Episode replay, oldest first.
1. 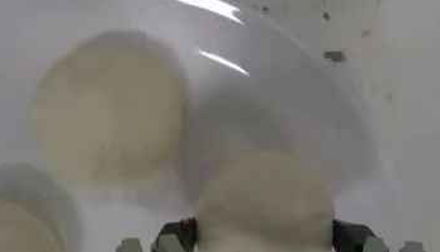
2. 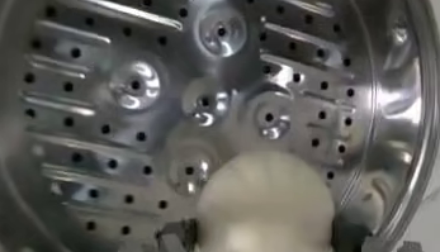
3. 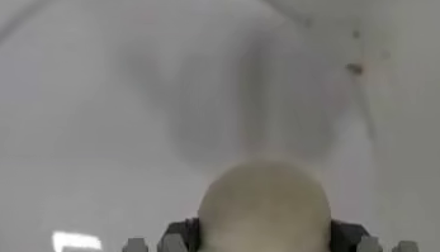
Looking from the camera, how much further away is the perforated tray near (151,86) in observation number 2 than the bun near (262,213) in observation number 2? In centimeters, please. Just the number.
7.2
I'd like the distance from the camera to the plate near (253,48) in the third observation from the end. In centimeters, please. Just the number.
26.6
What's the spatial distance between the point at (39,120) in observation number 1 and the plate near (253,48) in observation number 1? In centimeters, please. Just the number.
13.4
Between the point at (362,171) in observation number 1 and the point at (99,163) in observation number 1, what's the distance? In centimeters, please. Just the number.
16.3
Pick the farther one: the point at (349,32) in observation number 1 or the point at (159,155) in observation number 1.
point at (349,32) in observation number 1
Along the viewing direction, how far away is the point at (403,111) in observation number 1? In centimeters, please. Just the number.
28.1
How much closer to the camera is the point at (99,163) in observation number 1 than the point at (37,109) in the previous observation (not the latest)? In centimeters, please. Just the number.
3.8
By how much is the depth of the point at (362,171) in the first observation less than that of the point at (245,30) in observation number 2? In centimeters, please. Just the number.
4.5
